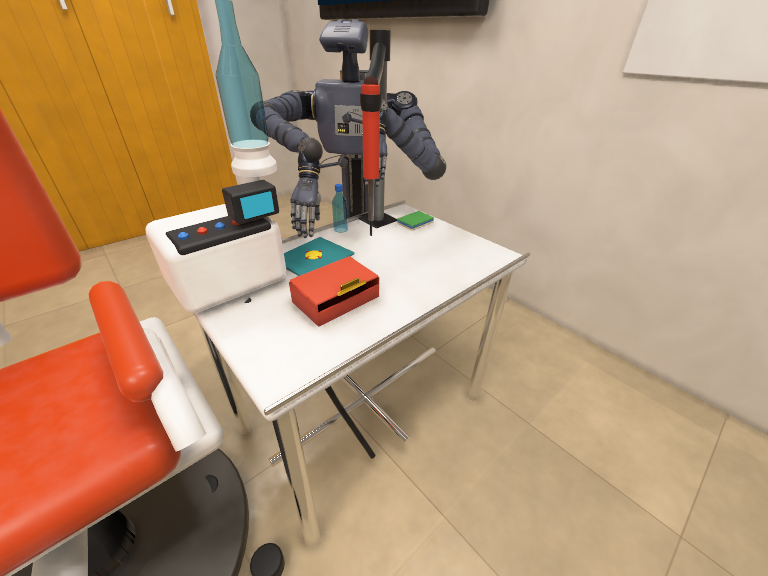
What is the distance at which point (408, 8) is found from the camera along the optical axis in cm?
198.7

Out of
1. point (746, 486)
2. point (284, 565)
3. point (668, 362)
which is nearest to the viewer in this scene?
point (284, 565)

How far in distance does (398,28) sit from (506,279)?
1898mm

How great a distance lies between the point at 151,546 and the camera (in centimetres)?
110.9

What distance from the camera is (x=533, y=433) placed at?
154.6 centimetres

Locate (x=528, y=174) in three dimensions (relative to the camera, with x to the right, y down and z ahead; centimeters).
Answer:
(79.6, -62.5, 194.3)

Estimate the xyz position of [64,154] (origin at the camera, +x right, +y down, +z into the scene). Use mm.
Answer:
(-2202, -920, 2431)

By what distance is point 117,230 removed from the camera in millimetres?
2834

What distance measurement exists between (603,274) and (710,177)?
59.5 cm

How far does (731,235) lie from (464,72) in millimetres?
1500

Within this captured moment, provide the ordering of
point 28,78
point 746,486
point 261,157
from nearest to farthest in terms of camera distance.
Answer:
point 261,157 → point 746,486 → point 28,78

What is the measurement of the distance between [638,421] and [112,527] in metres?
2.037

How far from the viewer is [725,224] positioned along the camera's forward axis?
1412 millimetres

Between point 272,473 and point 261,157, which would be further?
point 272,473

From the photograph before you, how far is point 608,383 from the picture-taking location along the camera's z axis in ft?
5.847

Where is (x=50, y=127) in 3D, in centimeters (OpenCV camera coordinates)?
(-220.1, -105.9, 232.8)

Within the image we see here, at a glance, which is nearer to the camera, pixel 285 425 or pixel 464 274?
pixel 285 425

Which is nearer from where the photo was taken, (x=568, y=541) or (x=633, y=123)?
(x=568, y=541)

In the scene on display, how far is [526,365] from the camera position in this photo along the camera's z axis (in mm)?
1870

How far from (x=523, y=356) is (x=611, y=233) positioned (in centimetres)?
75.9

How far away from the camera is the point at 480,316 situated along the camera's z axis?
2194 mm

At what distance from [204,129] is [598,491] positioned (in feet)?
11.449

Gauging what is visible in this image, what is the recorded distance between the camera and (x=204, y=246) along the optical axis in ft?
2.852
